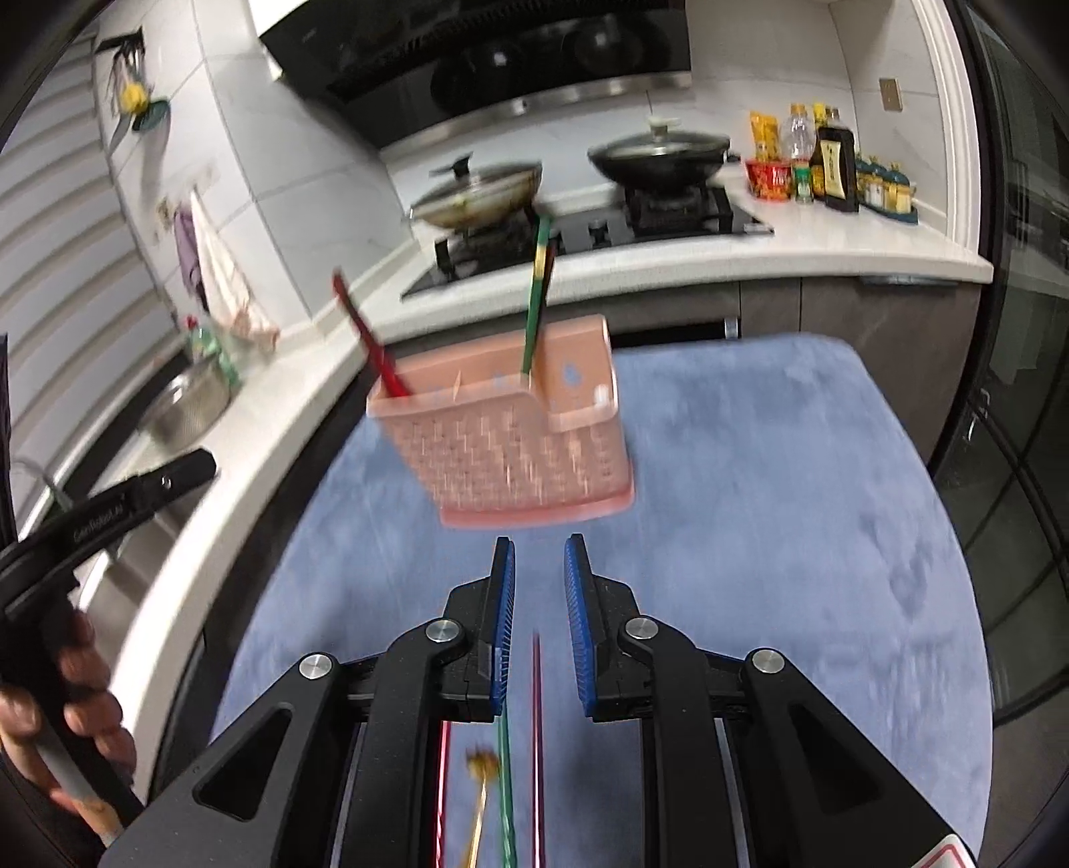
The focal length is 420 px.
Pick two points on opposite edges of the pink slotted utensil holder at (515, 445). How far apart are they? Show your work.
Physical size ≈ 16.4 cm
Opposite edges: (482, 338), (514, 525)
Size in pixels = sqrt((514 - 482)^2 + (525 - 338)^2) = 190 px
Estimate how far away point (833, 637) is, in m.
0.21
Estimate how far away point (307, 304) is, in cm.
73.0
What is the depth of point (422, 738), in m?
0.05
